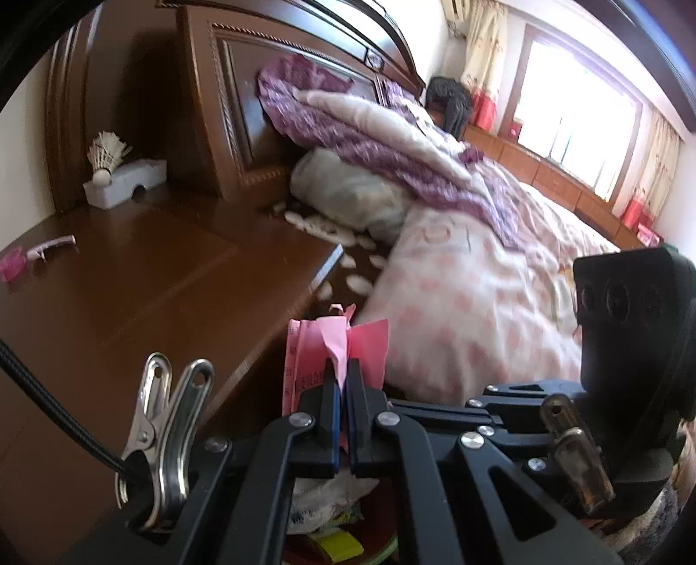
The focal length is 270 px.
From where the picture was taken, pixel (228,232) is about 22.9 cm away.
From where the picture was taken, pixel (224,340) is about 14.0 cm away.
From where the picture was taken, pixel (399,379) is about 22.5 cm away.
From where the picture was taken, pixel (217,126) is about 26.7 cm away.
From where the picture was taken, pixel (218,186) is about 28.8 cm away.
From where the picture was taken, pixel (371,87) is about 73.0 cm away.
